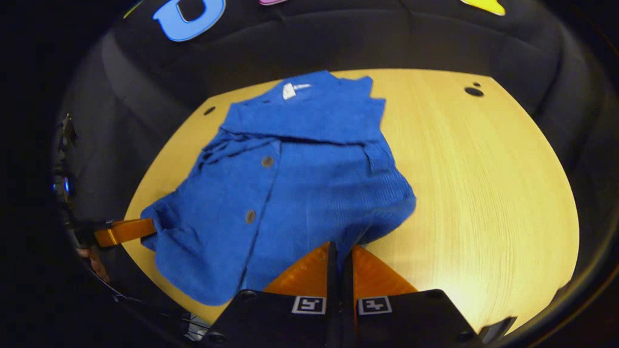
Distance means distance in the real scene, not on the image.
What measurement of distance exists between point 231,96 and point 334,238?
0.674 metres

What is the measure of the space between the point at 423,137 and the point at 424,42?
35.9 centimetres

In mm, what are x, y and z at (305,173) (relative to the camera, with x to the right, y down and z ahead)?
(-6, -1, 291)

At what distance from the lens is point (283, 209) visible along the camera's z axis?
26.0cm

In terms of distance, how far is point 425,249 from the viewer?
0.176 meters

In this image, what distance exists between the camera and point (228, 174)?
0.338m

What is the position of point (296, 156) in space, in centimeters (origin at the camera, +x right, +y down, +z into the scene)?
(-2.2, -3.2, 32.0)

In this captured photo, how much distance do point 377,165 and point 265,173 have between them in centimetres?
17.6

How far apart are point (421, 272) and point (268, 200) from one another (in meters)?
0.228

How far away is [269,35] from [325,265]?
62.7 centimetres

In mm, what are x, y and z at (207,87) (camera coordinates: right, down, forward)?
(-440, -397, 642)

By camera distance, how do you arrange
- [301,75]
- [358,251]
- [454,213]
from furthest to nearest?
[301,75]
[454,213]
[358,251]

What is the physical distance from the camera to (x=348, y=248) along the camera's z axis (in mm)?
133

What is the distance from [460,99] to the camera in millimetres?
307

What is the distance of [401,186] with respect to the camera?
226mm

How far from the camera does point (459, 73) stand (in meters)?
0.379

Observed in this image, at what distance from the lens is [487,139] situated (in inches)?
8.92

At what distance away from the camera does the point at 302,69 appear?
0.534m

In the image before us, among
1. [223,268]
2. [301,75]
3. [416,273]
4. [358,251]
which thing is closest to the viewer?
[358,251]

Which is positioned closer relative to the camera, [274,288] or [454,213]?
[274,288]

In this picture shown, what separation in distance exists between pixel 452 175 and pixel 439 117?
15.6cm

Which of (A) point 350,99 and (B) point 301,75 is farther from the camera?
(B) point 301,75

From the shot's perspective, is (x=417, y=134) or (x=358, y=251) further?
(x=417, y=134)
